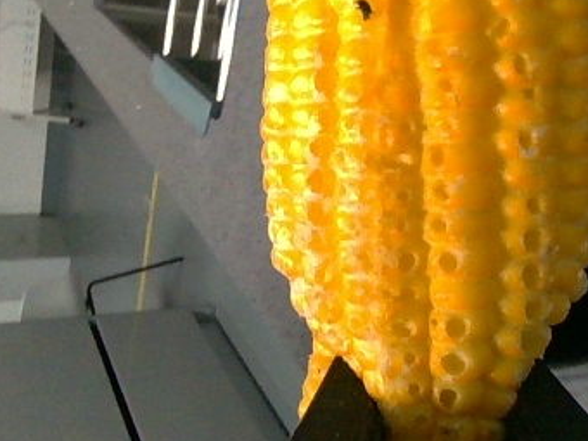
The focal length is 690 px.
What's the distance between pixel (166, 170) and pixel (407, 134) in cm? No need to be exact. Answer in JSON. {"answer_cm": 69}
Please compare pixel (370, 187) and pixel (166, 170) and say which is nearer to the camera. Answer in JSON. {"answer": "pixel (370, 187)"}
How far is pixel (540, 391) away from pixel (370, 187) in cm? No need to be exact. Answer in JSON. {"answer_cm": 3}
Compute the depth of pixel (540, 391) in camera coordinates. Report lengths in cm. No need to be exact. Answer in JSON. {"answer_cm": 8}
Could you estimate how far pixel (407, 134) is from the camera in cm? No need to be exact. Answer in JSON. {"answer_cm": 8}
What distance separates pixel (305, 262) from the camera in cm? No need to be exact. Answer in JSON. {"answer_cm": 8}
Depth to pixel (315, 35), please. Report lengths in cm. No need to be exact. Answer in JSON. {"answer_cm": 8}
